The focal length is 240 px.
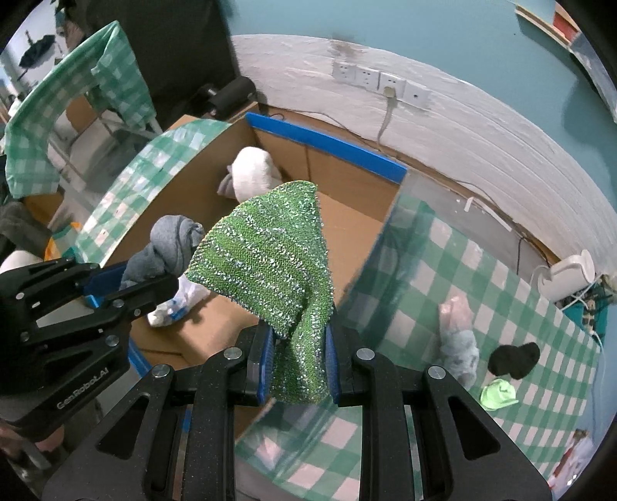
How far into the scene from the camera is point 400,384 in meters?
0.064

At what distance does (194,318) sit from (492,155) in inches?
35.49

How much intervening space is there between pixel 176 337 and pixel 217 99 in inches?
36.15

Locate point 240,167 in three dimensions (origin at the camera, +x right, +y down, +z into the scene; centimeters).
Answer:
(-6.9, -9.8, 26.8)

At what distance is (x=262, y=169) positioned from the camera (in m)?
0.272

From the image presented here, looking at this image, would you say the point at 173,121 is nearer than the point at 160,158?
No

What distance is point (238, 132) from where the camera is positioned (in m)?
0.289

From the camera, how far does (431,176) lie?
0.778 metres

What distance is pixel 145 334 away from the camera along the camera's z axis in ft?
0.751

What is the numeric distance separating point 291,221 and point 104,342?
104mm

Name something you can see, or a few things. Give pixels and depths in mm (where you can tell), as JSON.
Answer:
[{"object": "black sock ball", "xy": [515, 358]}, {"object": "sparkly green knit cloth", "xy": [270, 251], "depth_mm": 94}, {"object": "white kettle", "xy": [567, 276]}, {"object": "green checked cloth", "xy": [501, 293]}]

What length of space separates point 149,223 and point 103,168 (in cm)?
148.3

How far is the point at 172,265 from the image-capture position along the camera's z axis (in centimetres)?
13.7

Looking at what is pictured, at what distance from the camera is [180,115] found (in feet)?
2.670

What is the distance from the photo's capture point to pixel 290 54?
26.78 inches

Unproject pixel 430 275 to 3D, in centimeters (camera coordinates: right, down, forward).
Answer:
(16.6, 3.2, 26.5)

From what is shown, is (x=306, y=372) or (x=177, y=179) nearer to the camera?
(x=306, y=372)

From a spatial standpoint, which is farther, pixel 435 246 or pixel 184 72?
pixel 184 72
